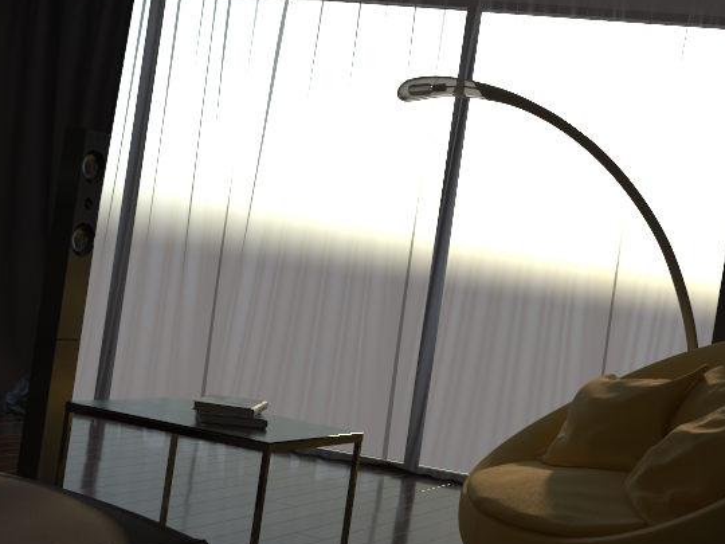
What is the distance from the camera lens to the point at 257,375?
257 inches

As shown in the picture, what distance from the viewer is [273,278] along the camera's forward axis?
6.54 m

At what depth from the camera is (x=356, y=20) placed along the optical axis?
6438 mm

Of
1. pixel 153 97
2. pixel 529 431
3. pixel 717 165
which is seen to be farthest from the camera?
pixel 153 97

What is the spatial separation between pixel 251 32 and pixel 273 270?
1314 millimetres

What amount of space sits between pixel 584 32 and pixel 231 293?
7.78 ft

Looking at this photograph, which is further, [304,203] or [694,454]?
[304,203]

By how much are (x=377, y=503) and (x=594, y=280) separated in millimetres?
1564

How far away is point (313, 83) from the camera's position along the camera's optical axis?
6.43 meters

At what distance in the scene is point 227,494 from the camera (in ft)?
16.5

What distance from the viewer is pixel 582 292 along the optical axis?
582 cm

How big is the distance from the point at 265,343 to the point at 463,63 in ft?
6.01

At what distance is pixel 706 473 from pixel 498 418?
9.38 ft

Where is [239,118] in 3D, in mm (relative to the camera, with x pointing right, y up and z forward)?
(-659, 836, 6630)

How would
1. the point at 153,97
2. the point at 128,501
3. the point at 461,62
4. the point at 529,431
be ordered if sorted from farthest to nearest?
the point at 153,97 → the point at 461,62 → the point at 128,501 → the point at 529,431

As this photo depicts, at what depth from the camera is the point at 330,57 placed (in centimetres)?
647

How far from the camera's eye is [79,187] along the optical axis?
3.36 meters

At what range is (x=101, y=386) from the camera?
6.85 metres

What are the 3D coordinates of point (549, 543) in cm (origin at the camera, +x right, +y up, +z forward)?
(51, -74, 317)

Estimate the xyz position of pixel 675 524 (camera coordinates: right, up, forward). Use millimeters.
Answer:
(798, -647, 2941)

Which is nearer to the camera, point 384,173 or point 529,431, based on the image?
point 529,431

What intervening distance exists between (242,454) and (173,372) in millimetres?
778

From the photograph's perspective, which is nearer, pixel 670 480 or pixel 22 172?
pixel 670 480
